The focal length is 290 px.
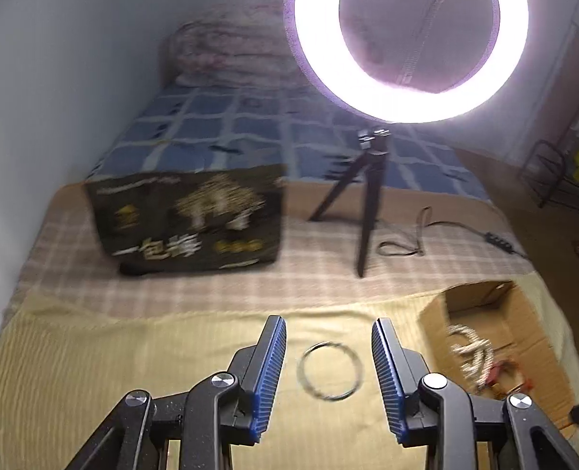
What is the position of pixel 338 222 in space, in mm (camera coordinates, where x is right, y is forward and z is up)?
(81, 483, 22)

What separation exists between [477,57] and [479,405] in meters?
0.337

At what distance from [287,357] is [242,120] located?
2.090 ft

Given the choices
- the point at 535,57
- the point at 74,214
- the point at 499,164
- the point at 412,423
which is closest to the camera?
the point at 412,423

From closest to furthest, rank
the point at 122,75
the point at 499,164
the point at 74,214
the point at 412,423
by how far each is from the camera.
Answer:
the point at 412,423
the point at 74,214
the point at 122,75
the point at 499,164

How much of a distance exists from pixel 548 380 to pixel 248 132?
0.785m

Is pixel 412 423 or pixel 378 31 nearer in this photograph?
pixel 412 423

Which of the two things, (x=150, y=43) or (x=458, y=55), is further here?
(x=150, y=43)

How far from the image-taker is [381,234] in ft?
1.557

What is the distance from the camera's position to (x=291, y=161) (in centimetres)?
62.8

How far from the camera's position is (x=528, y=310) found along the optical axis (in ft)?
1.032

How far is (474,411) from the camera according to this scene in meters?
0.055

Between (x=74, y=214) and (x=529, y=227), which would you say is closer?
(x=74, y=214)

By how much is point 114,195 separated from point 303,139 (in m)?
0.522

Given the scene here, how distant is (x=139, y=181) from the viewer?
0.928 ft

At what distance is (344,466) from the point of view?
0.224 m

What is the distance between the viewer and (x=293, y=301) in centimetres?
36.5

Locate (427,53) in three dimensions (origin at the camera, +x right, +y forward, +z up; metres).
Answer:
(0.135, 0.238, 0.193)

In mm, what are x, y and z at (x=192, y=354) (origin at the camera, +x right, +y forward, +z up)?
(-111, 297, -130)

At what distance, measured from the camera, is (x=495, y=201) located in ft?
4.254

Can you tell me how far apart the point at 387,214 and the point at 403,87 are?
0.922ft

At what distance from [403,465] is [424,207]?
1.553ft

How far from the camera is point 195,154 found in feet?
1.991
